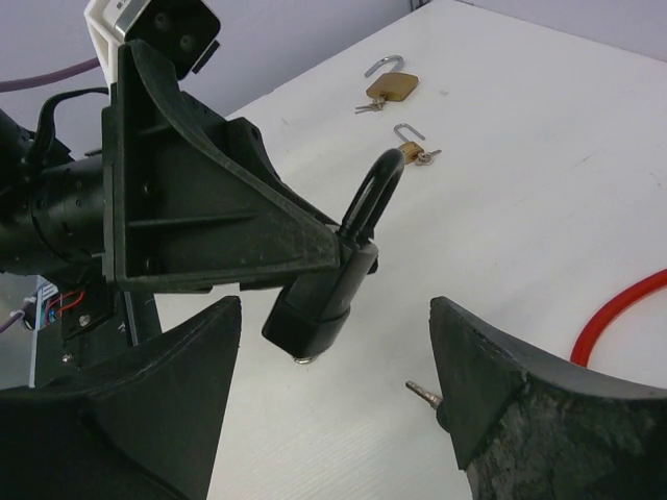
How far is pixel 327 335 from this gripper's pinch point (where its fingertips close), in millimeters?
18

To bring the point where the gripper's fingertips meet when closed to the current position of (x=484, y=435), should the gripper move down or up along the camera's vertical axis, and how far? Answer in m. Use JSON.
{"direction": "down", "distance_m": 0.024}

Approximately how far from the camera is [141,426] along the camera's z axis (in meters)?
0.075

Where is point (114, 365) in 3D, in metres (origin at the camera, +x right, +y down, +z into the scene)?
(-0.046, 0.023, 0.084)

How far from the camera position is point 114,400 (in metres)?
0.066

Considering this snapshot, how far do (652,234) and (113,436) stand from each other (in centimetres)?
44.7

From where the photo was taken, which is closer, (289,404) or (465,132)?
(289,404)

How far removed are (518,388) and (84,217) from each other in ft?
0.638

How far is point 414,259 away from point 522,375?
0.357 m

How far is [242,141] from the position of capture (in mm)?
229

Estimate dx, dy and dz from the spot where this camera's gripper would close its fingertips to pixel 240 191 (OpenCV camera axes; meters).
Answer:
(-0.036, -0.042, 0.004)

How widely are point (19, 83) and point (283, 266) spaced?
749mm

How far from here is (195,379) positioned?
10.3cm

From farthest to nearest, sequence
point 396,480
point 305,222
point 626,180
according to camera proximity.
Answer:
point 626,180 > point 396,480 > point 305,222

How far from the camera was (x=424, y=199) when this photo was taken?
48.0 centimetres

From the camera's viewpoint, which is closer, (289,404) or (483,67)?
(289,404)

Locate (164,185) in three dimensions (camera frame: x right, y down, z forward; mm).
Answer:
(-69, -27, 162)

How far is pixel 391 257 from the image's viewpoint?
0.442m

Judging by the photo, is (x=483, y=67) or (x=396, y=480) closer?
(x=396, y=480)

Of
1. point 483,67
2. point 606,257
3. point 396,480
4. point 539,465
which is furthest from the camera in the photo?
point 483,67

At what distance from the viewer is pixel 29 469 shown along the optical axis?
53 millimetres

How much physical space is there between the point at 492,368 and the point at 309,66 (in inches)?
33.90

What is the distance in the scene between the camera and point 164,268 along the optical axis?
159 millimetres

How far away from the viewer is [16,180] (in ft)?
0.659

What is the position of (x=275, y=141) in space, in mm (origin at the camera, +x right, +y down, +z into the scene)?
(-99, -182, 655)

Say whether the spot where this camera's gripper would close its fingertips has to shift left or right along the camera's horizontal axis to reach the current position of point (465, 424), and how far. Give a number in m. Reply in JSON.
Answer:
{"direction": "right", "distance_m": 0.035}

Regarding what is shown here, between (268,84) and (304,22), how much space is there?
0.448 feet
